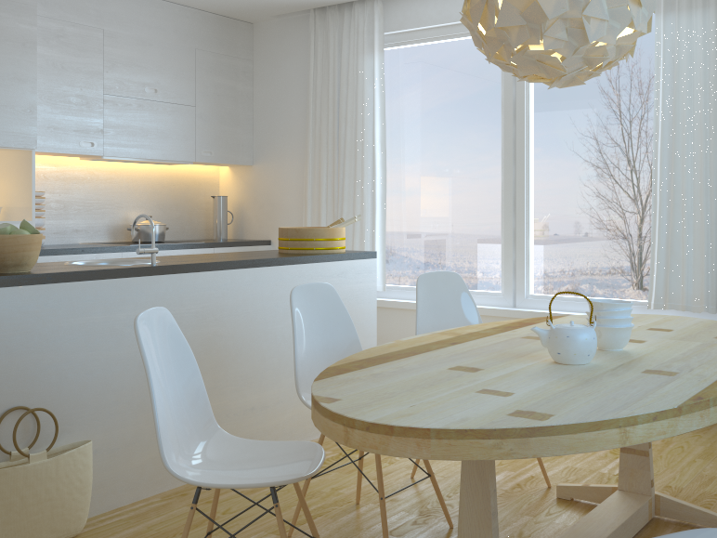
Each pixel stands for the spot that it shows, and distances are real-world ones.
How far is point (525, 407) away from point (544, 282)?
3.49m

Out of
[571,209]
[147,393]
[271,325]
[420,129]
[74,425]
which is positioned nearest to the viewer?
[74,425]

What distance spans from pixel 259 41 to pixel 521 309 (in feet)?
10.1

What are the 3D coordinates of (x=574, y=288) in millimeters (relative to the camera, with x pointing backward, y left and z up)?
(-5157, -1366, -124)

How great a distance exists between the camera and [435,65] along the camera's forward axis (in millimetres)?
5681

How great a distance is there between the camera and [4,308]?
2960mm

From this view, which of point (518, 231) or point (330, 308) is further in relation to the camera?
point (518, 231)

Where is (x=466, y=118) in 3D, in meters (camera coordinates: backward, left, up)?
(-5.56, -0.74, 1.03)

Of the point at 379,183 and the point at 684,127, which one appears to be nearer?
the point at 684,127

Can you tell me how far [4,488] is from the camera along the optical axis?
285cm

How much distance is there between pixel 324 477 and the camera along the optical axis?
3.73m

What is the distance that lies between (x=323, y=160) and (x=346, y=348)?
3069mm

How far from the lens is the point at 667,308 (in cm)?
459

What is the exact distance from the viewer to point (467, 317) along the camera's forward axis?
3.82m

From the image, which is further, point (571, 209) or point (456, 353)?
point (571, 209)

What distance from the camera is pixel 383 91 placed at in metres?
5.83

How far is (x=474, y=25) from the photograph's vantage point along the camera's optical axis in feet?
8.39

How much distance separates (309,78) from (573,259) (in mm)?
2438

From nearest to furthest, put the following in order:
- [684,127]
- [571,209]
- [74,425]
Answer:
[74,425] < [684,127] < [571,209]

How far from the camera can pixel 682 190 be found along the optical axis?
4.52 meters

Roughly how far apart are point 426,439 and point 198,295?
2118mm

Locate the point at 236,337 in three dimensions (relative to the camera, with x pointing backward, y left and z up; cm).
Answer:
(-385, 56, -31)

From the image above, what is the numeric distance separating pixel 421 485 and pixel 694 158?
7.86ft
